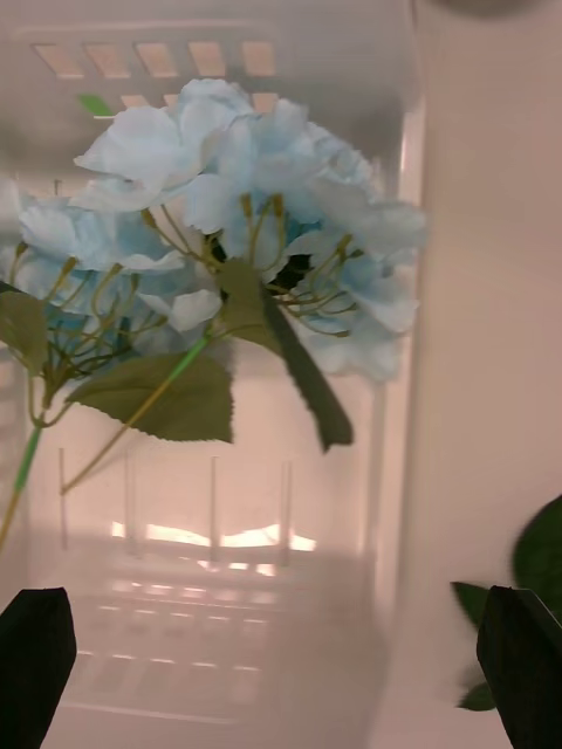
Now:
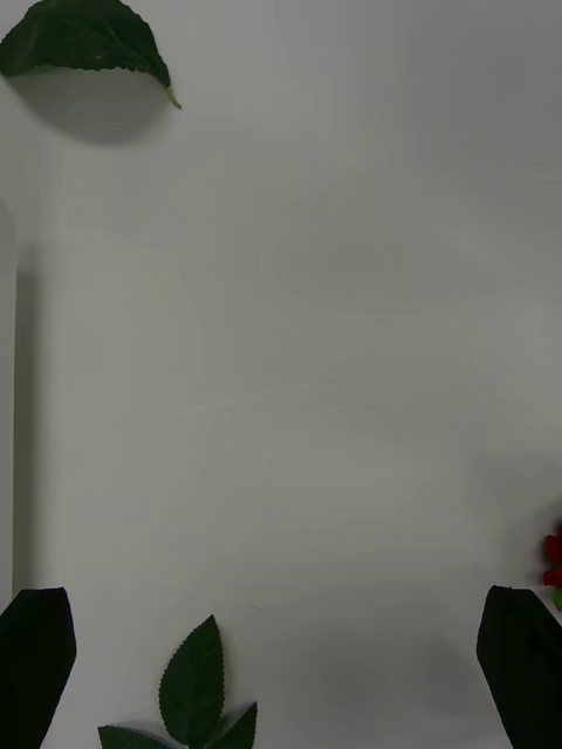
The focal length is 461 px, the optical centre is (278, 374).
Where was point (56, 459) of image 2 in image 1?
[429, 336]
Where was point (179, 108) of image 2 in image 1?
out of view
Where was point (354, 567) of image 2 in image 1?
out of view
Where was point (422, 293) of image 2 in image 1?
out of view
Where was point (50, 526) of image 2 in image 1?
[420, 399]
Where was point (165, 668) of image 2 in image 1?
[519, 536]
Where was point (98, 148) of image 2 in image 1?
[482, 21]
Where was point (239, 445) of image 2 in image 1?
out of view
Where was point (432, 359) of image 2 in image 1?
out of view
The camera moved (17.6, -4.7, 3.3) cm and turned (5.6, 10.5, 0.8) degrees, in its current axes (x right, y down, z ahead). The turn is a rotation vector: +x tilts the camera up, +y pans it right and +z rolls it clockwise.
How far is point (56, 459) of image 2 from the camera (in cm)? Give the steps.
Same point in image 1: (429, 336)
Lens distortion: small
Without the rotation = (429, 336) rotated by (-5.6, -10.5, -0.8) degrees = (339, 380)
Shift in x = 339 - 56 = 283 px
Pixels from centre = 339 - 278 = 61 px
Depth = (focal length * move right - pixels from centre * move ahead) / shift = (461 * 17.6 - 61 * 3.3) / 283 = (8113.6 - 201.3) / 283 = 7912.3 / 283 = 28.0 cm
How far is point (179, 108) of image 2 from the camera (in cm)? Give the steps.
Same point in image 1: out of view, so can't triangulate
Depth by eye: about 28.2 cm
